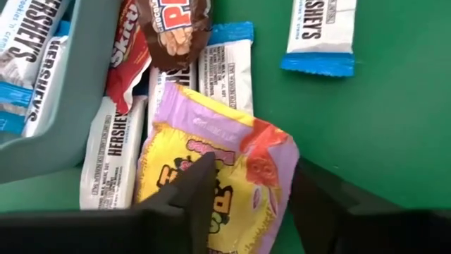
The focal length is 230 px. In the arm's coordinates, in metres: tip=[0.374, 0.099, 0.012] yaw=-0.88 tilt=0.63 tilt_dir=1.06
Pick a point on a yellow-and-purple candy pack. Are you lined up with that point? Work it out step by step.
Yellow-and-purple candy pack: pixel (241, 176)
Going straight down, the gripper lands at: (246, 165)
Gap right in the picture: about -0.001 m
Gap up in the picture: about -0.006 m
Picture right, in the arm's axes = (cos(yaw), sin(yaw)) = (cos(-0.88), sin(-0.88)) = (0.637, -0.771)
Picture up, in the arm's axes = (-sin(yaw), cos(yaw)) = (0.771, 0.637)
Move = gap right * picture right + gap up * picture up = -0.001 * (0.637, -0.771) + (-0.006) * (0.771, 0.637) = (-0.005, -0.003) m
New position = tip + move = (0.374, 0.099) + (-0.005, -0.003) = (0.369, 0.096) m
Length of the move = sqrt((-0.005)^2 + (-0.003)^2) = 0.006 m
Lined up (within 0.02 m)? 0.006 < 0.02, so yes
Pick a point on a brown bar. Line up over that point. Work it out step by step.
Brown bar: pixel (173, 25)
Going straight down, the gripper lands at: (246, 165)
Gap right in the picture: about -0.030 m
Gap up in the picture: about 0.064 m
Picture right, in the arm's axes = (cos(yaw), sin(yaw)) = (cos(-0.88), sin(-0.88)) = (0.637, -0.771)
Picture up, in the arm's axes = (-sin(yaw), cos(yaw)) = (0.771, 0.637)
Move = gap right * picture right + gap up * picture up = -0.030 * (0.637, -0.771) + 0.064 * (0.771, 0.637) = (0.030, 0.064) m
New position = tip + move = (0.374, 0.099) + (0.030, 0.064) = (0.404, 0.163) m
Length of the move = sqrt(0.030^2 + 0.064^2) = 0.071 m
Lined up before moving (within 0.02 m)? 0.071 >= 0.02, so no
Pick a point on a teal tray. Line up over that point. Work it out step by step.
Teal tray: pixel (63, 121)
Going straight down, the gripper lands at: (246, 165)
Gap right in the picture: about -0.089 m
Gap up in the picture: about 0.021 m
Picture right, in the arm's axes = (cos(yaw), sin(yaw)) = (cos(-0.88), sin(-0.88)) = (0.637, -0.771)
Picture up, in the arm's axes = (-sin(yaw), cos(yaw)) = (0.771, 0.637)
Move = gap right * picture right + gap up * picture up = -0.089 * (0.637, -0.771) + 0.021 * (0.771, 0.637) = (-0.041, 0.082) m
New position = tip + move = (0.374, 0.099) + (-0.041, 0.082) = (0.333, 0.181) m
Length of the move = sqrt((-0.041)^2 + 0.082^2) = 0.092 m
Lined up before moving (within 0.02 m)? 0.092 >= 0.02, so no
